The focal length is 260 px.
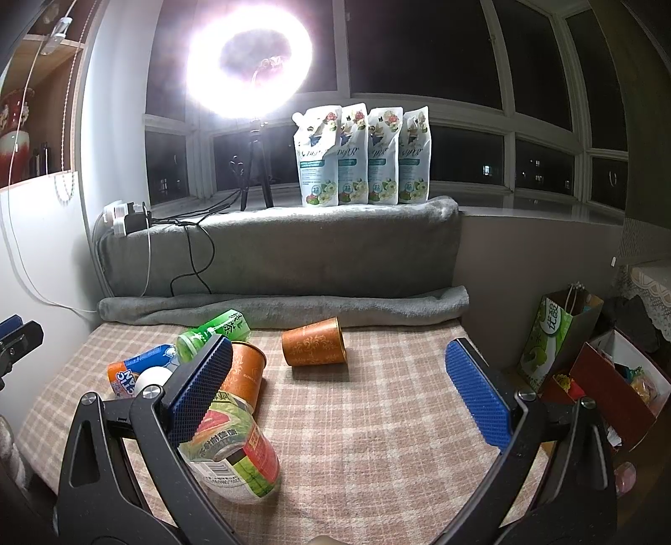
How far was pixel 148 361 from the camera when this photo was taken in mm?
268

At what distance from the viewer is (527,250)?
1.477 feet

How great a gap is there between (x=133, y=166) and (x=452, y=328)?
3.215 ft

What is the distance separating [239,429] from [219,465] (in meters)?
0.04

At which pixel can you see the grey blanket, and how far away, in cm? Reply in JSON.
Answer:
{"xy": [294, 251], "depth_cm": 45.0}

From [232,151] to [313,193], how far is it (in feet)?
2.77

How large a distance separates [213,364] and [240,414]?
10.8 cm

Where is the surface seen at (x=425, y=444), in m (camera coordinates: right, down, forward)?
(0.096, 0.195, 0.220)

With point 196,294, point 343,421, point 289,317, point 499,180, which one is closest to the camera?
point 343,421

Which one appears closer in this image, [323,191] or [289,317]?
[289,317]

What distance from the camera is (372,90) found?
3.256ft

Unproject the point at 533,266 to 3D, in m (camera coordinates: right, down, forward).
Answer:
(0.445, 0.004, 0.463)

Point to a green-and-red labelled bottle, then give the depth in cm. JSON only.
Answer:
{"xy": [235, 452], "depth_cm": 14.3}

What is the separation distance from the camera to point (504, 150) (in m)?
1.07

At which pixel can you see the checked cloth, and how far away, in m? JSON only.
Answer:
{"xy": [376, 420], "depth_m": 0.264}

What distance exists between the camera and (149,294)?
1.580 feet

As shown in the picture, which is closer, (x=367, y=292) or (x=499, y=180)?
(x=367, y=292)

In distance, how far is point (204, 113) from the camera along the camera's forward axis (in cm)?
97.2

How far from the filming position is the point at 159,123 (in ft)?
2.32

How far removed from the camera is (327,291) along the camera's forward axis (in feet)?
1.56
